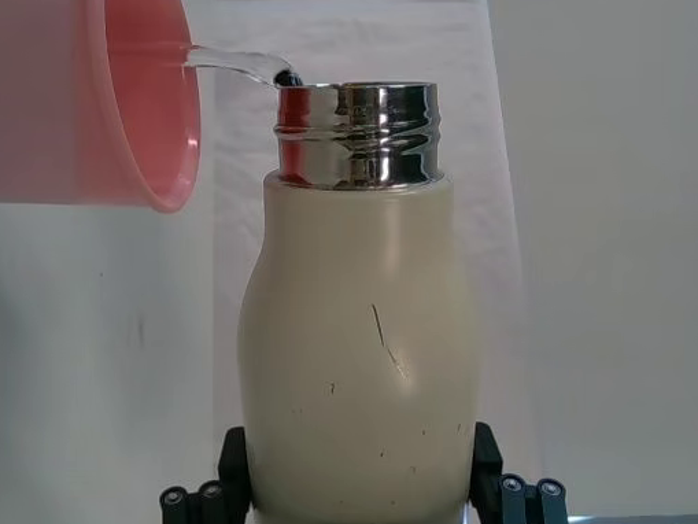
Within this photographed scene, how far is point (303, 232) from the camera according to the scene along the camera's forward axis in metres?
0.13

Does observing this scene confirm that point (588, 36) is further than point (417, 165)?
Yes

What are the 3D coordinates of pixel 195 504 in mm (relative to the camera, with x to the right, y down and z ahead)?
(-42, 67, 146)

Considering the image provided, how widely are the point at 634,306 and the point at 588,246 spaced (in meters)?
0.10

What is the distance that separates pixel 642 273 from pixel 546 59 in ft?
1.00

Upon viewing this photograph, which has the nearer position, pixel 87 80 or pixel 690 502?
pixel 87 80

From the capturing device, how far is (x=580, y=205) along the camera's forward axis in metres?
0.71

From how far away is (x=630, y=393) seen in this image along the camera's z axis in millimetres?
717

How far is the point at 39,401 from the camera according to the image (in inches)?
8.32

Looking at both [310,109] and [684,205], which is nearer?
[310,109]

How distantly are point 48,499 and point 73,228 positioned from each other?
11.7 centimetres

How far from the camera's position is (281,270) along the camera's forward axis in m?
0.14

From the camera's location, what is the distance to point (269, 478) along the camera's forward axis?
147 mm

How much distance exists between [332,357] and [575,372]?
2.225ft

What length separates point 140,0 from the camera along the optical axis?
0.471 ft

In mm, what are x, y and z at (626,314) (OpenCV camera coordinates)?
(365, 70, 715)

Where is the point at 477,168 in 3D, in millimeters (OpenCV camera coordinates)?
(137, -100, 581)

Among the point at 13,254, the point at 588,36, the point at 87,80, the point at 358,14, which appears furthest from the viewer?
the point at 588,36

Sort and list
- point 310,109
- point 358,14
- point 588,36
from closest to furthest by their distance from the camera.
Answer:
1. point 310,109
2. point 358,14
3. point 588,36

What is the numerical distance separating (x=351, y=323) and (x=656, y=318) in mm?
710

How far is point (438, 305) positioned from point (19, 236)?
0.17 metres

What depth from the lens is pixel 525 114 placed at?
691mm

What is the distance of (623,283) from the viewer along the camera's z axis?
2.337 ft
